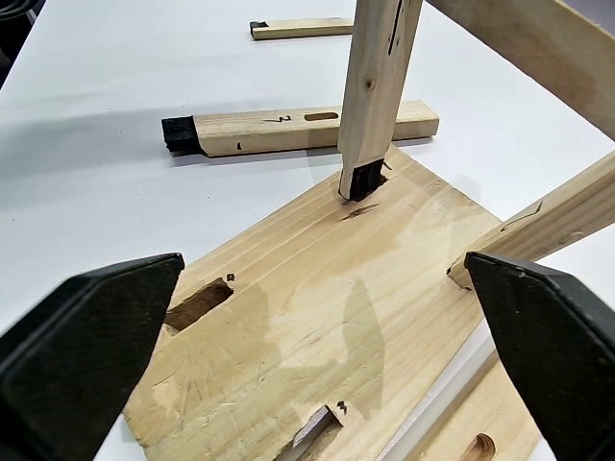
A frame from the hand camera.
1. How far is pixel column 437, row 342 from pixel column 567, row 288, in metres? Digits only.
0.107
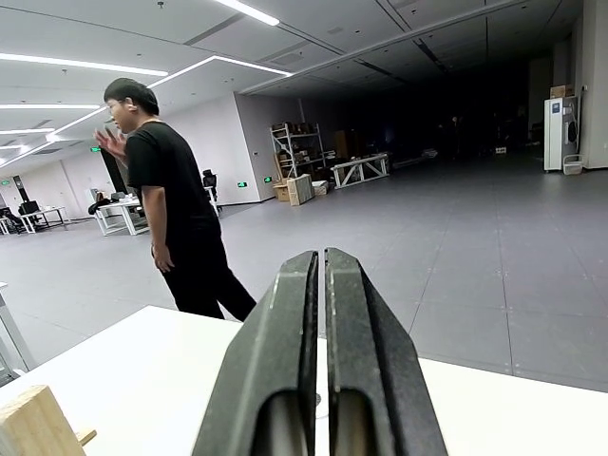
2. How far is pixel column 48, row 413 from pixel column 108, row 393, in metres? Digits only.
0.420
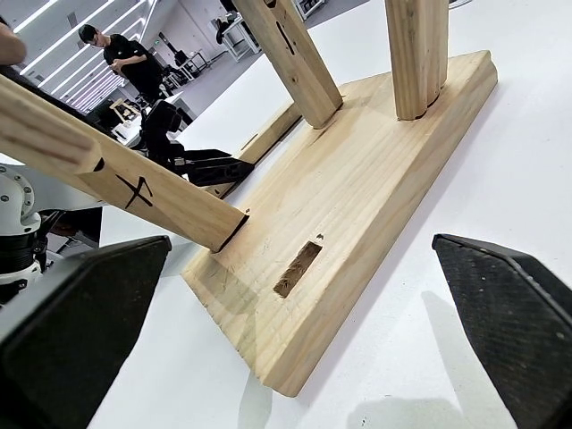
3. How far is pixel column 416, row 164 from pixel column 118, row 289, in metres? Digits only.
0.145
